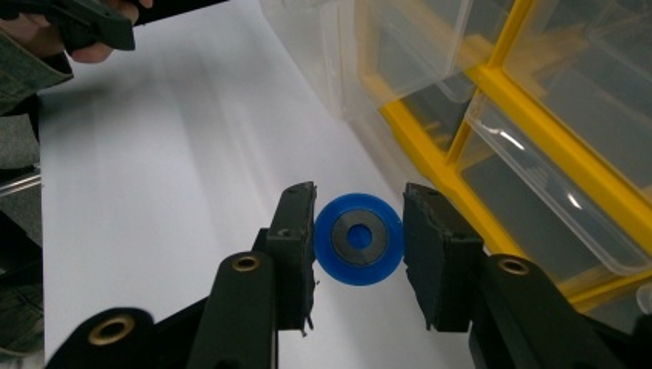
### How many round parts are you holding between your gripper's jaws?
You are holding one round part.

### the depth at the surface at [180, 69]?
About 380 mm.

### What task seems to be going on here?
A small round part is being held in the gripper near some storage drawers, perhaps to be sorted into one.

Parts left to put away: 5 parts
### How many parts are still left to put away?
There are 5 parts left to put away.

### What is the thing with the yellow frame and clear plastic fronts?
A storage drawer unit

